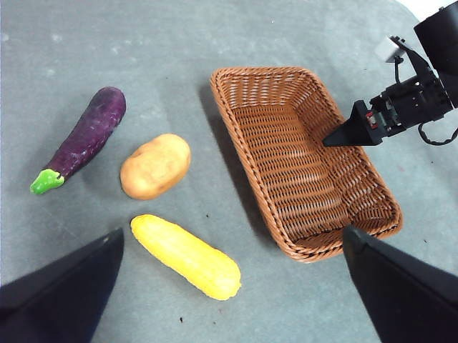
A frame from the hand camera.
Question: In the image, does the basket at (313, 189) appear up or down from the yellow vegetable at (207, 267)?
Answer: up

Question: If the basket at (313, 189) were picked up and set down at the eggplant at (104, 113), which way would it have moved across the image: left or right?
Answer: left

Question: Looking at this image, is the yellow vegetable at (207, 267) placed to the right or the left of the basket at (313, 189)?
Answer: left

Question: For reaching the basket at (313, 189), does the eggplant at (104, 113) go up or down in the picture?
Answer: down

